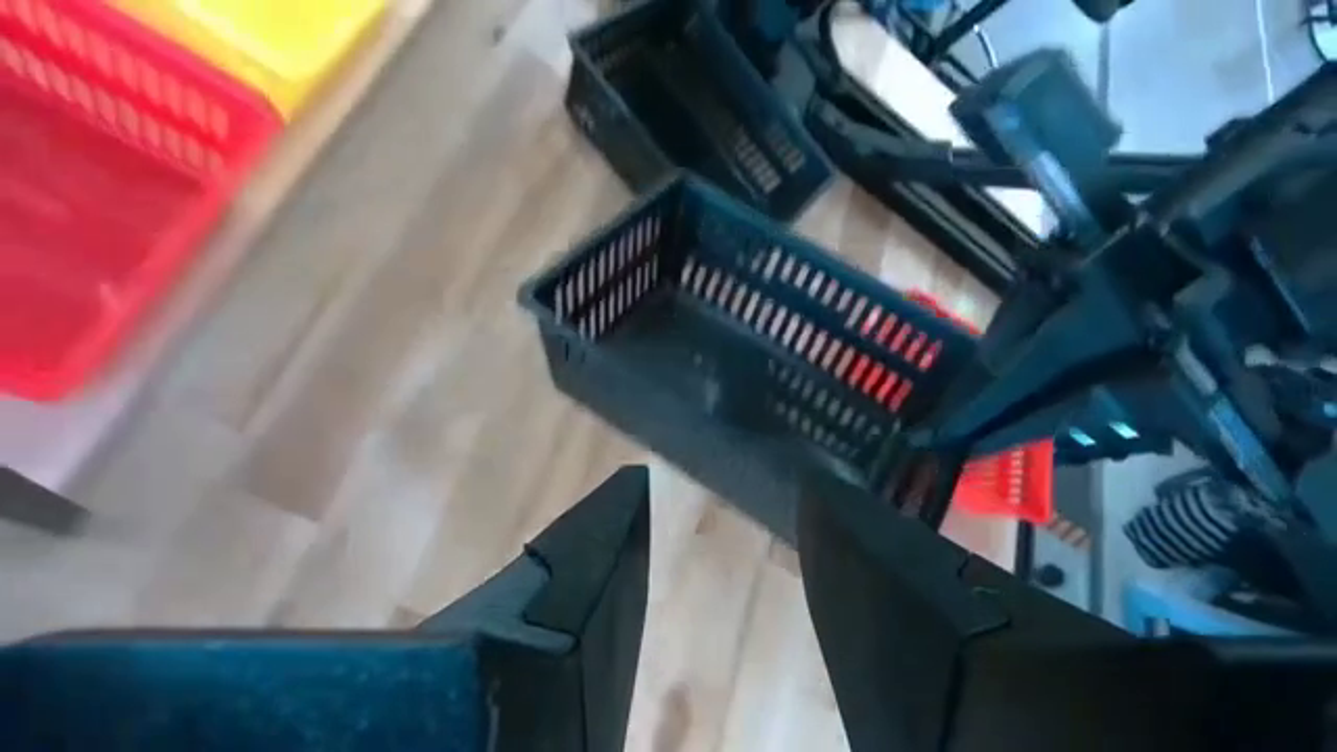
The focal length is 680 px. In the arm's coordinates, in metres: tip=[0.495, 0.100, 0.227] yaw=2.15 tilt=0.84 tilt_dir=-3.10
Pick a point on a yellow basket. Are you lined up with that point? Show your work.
Yellow basket: pixel (314, 38)
Where the gripper would land, going straight down: (441, 579)
Offset right in the image ≈ -0.093 m
Offset up in the image ≈ 0.249 m
Image right, in the arm's axes = (cos(yaw), sin(yaw)) = (cos(2.15), sin(2.15)) = (-0.547, 0.837)
Image up, in the arm's axes = (-sin(yaw), cos(yaw)) = (-0.837, -0.547)
Move = offset right * image right + offset up * image up = -0.093 * (-0.547, 0.837) + 0.249 * (-0.837, -0.547) = (-0.158, -0.214) m
Target = tip + move = (0.495, 0.100) + (-0.158, -0.214) = (0.337, -0.114) m
Distance to move = sqrt((-0.158)^2 + (-0.214)^2) = 0.266 m
Lined up (within 0.02 m)? 0.266 >= 0.02, so no
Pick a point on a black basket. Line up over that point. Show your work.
Black basket: pixel (675, 105)
Where the gripper would land, going straight down: (441, 579)
Offset right in the image ≈ 0.112 m
Offset up in the image ≈ 0.299 m
Image right, in the arm's axes = (cos(yaw), sin(yaw)) = (cos(2.15), sin(2.15)) = (-0.547, 0.837)
Image up, in the arm's axes = (-sin(yaw), cos(yaw)) = (-0.837, -0.547)
Move = offset right * image right + offset up * image up = 0.112 * (-0.547, 0.837) + 0.299 * (-0.837, -0.547) = (-0.312, -0.070) m
Target = tip + move = (0.495, 0.100) + (-0.312, -0.070) = (0.183, 0.030) m
Distance to move = sqrt((-0.312)^2 + (-0.070)^2) = 0.320 m
Already lined up (within 0.02 m)? 0.320 >= 0.02, so no
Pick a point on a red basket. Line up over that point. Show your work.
Red basket: pixel (136, 136)
Where the gripper would land, going straight down: (441, 579)
Offset right in the image ≈ -0.141 m
Offset up in the image ≈ 0.159 m
Image right, in the arm's axes = (cos(yaw), sin(yaw)) = (cos(2.15), sin(2.15)) = (-0.547, 0.837)
Image up, in the arm's axes = (-sin(yaw), cos(yaw)) = (-0.837, -0.547)
Move = offset right * image right + offset up * image up = -0.141 * (-0.547, 0.837) + 0.159 * (-0.837, -0.547) = (-0.056, -0.205) m
Target = tip + move = (0.495, 0.100) + (-0.056, -0.205) = (0.439, -0.105) m
Distance to move = sqrt((-0.056)^2 + (-0.205)^2) = 0.213 m
Already lined up (within 0.02 m)? 0.213 >= 0.02, so no
